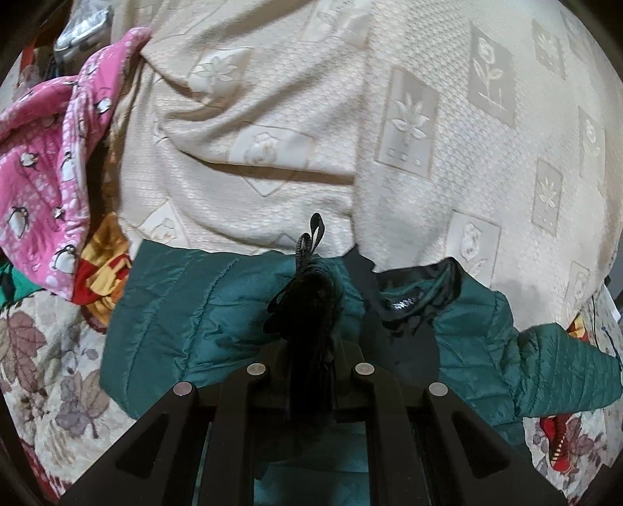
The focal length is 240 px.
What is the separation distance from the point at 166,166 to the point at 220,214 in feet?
0.407

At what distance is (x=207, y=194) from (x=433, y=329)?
0.367 metres

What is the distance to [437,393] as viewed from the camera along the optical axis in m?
0.063

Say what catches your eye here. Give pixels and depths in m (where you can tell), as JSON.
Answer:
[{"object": "cream patterned bedspread", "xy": [428, 136], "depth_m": 0.247}, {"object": "pink penguin-print garment", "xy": [35, 167]}]

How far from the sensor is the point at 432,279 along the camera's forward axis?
0.307 m

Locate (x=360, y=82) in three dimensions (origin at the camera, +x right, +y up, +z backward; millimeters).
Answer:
(67, 244, -257)

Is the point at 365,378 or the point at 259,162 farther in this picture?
the point at 259,162

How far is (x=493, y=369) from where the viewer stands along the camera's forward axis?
256mm

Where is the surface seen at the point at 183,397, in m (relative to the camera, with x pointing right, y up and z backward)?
(-0.042, -0.045, -0.061)

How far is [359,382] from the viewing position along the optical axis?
74mm

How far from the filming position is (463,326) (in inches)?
11.55

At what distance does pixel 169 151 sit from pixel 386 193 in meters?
0.315

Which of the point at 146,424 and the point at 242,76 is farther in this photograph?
the point at 242,76

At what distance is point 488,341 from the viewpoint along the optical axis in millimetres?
287

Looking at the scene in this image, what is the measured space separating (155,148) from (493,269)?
22.92 inches

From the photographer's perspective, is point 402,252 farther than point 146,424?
Yes

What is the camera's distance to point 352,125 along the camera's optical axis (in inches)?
11.47

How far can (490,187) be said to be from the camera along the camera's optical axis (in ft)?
0.935
